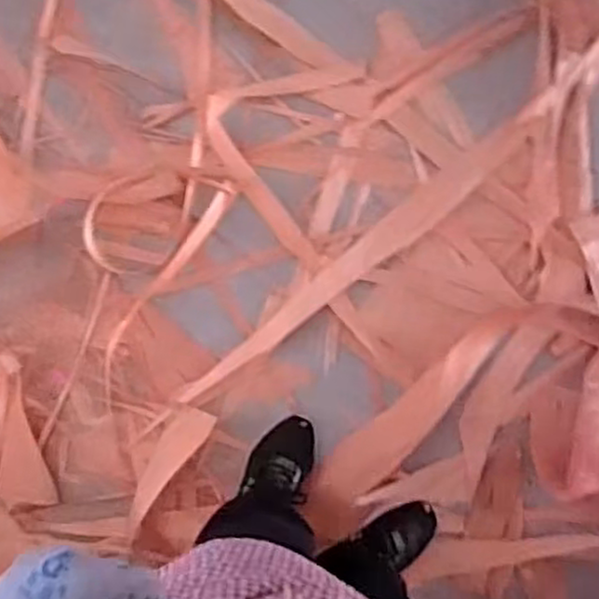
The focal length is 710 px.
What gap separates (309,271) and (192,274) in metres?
0.20

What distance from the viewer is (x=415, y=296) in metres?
1.20

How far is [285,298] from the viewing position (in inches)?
47.49

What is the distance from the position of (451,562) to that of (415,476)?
0.16 meters

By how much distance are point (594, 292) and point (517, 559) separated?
1.513 ft

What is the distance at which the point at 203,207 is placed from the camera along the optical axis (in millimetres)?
1190

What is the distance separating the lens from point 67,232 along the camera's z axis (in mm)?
1194

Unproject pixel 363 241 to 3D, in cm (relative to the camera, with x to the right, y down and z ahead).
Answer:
(10.5, -9.8, 120.2)

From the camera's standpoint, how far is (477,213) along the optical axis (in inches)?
46.96

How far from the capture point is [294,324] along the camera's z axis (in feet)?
3.96

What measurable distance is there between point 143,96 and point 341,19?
1.193 feet

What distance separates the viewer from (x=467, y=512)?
1.19m

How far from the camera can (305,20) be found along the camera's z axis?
1.22 m

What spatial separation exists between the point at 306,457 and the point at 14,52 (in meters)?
0.85

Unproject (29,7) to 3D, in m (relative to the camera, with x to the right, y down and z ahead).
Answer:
(-0.468, -0.504, 1.206)

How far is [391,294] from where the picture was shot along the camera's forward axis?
1201 mm

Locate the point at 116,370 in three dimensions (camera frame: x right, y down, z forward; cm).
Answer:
(-31.3, 12.1, 119.8)

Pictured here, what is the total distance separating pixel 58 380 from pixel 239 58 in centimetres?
63.2
